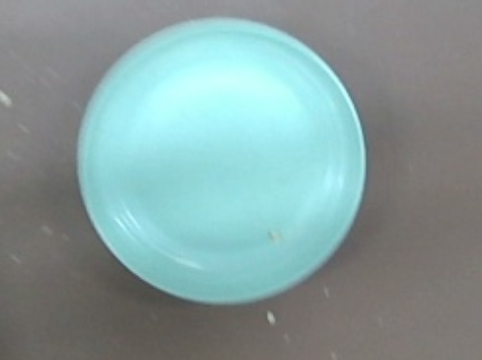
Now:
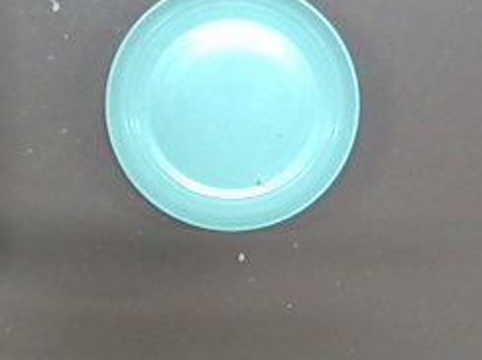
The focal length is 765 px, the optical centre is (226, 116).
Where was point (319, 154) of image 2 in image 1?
[330, 191]
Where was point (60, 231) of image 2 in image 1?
[69, 334]
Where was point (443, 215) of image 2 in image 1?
[479, 222]
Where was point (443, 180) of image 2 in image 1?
[471, 184]
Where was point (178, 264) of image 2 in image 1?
[204, 340]
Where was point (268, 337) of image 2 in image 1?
out of view
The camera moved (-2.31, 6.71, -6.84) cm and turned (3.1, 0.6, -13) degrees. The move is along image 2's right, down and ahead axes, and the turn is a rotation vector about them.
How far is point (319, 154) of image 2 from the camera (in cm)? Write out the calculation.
Same point in image 1: (330, 191)
Lens distortion: small
Without the rotation = (330, 191) rotated by (-3.1, -0.6, 13) degrees = (298, 253)
Parallax in y = 253 - 154 = 99 px
Pixels from centre = 253 - 116 = 137 px
Depth = (focal length · move down - pixels from centre · move ahead) / parallax = (765 · 6.71 - 137 · (-6.84)) / 99 = (5133.15 - (-937.08)) / 99 = 6070.23 / 99 = 61.3 cm
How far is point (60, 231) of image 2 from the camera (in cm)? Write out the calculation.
Same point in image 1: (69, 334)
Lens distortion: small
Without the rotation = (69, 334) rotated by (-3.1, -0.6, 13) degrees = (8, 337)
Parallax in y = 337 - 231 = 106 px
Pixels from centre = 337 - 116 = 221 px
Depth = (focal length · move down - pixels from centre · move ahead) / parallax = (765 · 6.71 - 221 · (-6.84)) / 106 = (5133.15 - (-1511.64)) / 106 = 6644.79 / 106 = 62.7 cm
